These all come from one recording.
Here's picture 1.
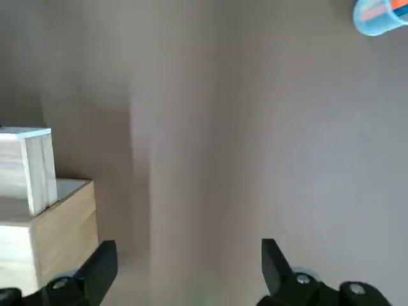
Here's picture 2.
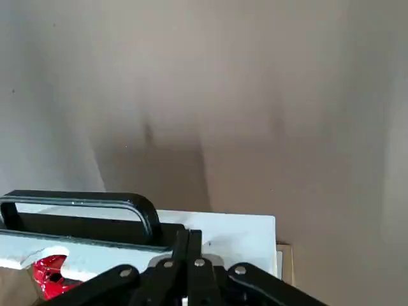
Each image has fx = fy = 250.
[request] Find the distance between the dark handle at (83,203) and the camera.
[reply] ~17.6 centimetres.
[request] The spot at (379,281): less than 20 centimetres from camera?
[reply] Nope.
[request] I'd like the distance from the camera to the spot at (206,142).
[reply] ~31.0 centimetres.
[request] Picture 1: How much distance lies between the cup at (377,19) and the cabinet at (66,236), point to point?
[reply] ~68.8 centimetres.
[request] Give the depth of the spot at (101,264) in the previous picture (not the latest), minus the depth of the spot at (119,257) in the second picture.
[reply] -3.8 centimetres.
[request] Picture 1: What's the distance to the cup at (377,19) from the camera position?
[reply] ~41.6 centimetres.
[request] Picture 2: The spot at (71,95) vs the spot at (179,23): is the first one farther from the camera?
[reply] Yep.
